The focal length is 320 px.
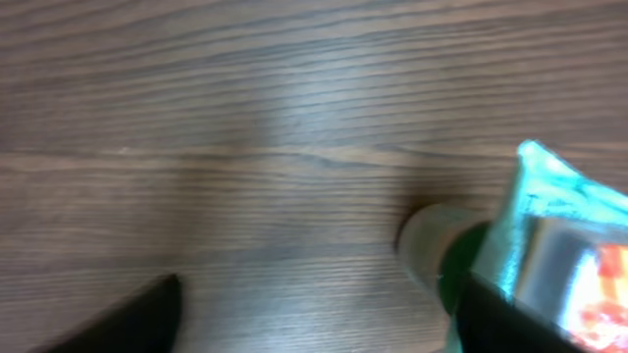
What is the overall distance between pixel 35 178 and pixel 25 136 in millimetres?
27

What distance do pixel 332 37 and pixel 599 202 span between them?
176 mm

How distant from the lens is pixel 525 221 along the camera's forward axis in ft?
0.452

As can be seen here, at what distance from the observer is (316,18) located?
0.215 meters

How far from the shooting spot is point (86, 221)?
0.208m

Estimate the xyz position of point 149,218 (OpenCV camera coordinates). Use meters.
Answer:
(-0.112, 0.027, 0.214)

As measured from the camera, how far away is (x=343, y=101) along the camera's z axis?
225 mm

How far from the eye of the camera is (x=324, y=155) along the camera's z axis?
22.7 cm

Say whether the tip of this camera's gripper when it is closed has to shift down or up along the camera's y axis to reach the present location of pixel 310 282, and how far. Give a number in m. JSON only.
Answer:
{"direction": "down", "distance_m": 0.045}

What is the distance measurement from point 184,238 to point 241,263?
4.3 centimetres

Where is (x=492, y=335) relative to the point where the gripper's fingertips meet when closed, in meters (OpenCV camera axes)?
(0.035, -0.004, -0.035)

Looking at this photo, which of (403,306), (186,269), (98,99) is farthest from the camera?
(403,306)

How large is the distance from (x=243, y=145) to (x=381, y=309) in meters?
0.164

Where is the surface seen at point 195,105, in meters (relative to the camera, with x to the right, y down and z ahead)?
(-0.079, -0.048, 0.209)

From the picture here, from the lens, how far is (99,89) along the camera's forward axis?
19.9 cm

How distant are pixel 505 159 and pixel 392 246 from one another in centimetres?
11.4

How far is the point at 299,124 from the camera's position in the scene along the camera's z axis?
222mm

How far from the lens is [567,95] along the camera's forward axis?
0.251 m

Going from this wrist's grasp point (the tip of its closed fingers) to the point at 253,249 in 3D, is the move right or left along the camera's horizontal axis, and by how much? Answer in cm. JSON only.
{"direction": "left", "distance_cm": 4.3}

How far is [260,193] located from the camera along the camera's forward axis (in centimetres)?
22.4

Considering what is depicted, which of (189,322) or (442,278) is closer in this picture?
(442,278)

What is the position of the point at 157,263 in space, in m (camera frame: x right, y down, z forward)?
(-0.109, 0.059, 0.218)

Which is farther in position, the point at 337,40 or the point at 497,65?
the point at 497,65

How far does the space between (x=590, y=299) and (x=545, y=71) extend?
19.8 centimetres

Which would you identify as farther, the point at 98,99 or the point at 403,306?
the point at 403,306

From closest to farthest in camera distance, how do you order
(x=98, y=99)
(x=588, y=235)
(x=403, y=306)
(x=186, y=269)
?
(x=588, y=235) → (x=98, y=99) → (x=186, y=269) → (x=403, y=306)

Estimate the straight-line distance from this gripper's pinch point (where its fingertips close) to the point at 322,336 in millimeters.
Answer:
174
